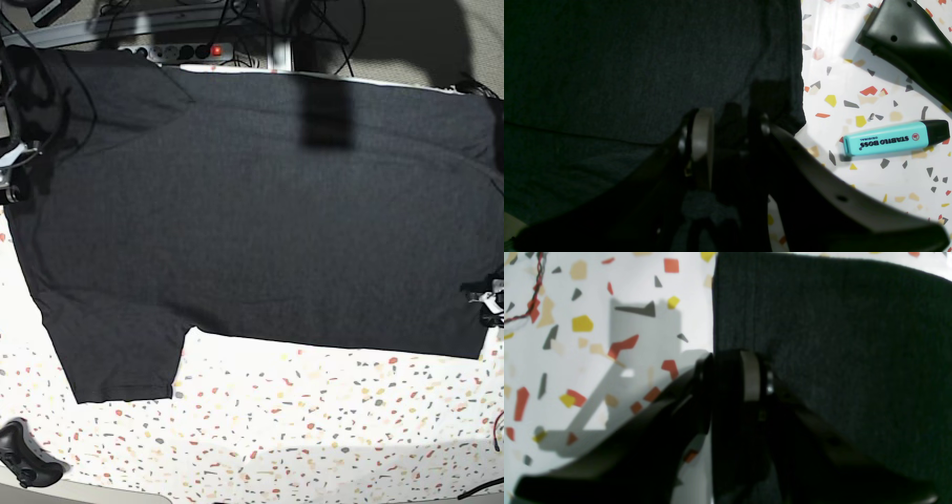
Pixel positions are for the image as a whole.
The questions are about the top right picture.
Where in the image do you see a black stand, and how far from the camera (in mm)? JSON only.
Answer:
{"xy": [906, 38], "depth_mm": 172}

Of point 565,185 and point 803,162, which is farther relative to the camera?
point 565,185

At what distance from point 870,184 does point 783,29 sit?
17.9cm

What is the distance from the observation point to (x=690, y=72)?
7.64 inches

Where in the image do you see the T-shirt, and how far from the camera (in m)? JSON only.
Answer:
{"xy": [626, 70], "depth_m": 0.195}

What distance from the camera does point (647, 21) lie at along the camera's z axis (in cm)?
19.6

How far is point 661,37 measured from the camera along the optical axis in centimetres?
19.5

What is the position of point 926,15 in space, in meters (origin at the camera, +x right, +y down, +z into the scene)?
(0.180, -0.100, 0.170)

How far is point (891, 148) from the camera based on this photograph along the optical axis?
180 mm

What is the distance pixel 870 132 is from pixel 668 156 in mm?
193

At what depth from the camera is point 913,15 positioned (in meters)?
0.170

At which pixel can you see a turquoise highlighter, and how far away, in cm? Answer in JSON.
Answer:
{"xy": [889, 141], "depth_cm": 18.0}

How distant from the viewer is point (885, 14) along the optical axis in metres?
0.173

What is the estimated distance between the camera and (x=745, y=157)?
0.174m

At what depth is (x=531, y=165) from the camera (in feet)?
0.610

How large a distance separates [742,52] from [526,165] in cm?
24.0

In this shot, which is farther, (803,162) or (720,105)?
(720,105)

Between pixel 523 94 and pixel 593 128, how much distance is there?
7.8 cm

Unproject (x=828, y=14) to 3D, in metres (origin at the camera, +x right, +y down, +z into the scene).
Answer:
(0.102, -0.113, 0.194)
